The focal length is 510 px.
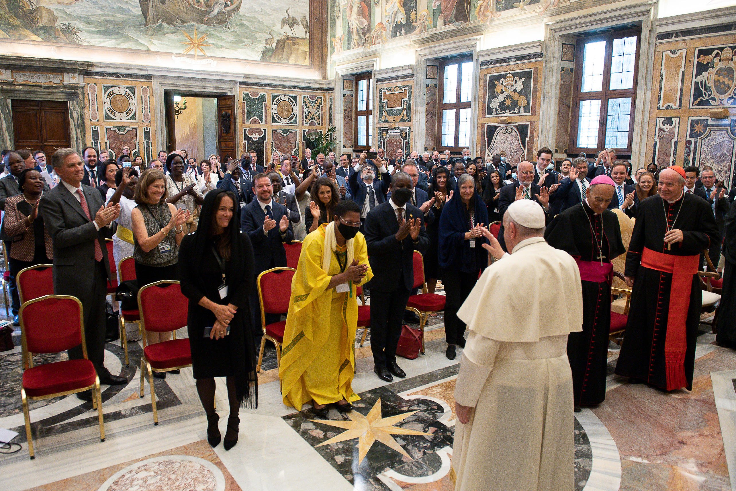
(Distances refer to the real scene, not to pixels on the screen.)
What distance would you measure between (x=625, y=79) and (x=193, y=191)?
394 inches

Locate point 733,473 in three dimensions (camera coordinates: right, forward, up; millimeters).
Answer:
(2383, 3338, -1485)

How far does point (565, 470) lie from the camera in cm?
245

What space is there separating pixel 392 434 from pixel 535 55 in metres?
10.9

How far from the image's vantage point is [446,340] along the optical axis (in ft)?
17.5

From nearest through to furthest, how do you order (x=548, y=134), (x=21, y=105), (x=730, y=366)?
1. (x=730, y=366)
2. (x=548, y=134)
3. (x=21, y=105)

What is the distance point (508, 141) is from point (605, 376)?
9.72m

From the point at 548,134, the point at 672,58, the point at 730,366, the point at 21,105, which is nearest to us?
the point at 730,366

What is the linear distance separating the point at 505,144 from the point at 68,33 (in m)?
13.1

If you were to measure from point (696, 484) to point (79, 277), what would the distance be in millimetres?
4610

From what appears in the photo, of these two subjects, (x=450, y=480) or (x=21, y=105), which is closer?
(x=450, y=480)

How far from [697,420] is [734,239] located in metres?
2.44

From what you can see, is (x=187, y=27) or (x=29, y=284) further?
(x=187, y=27)

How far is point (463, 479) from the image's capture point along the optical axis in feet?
7.99

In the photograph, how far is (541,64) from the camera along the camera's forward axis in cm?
1202

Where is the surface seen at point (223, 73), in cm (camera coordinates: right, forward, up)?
(-495, 1758, 589)

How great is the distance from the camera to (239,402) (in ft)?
11.7

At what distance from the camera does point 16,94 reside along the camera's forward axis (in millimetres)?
14398

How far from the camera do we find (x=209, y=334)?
132 inches

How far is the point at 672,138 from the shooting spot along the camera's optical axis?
10062 mm

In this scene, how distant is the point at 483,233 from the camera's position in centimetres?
458

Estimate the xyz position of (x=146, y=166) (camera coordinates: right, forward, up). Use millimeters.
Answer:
(-6428, 14898, 2304)

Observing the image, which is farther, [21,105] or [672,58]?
[21,105]
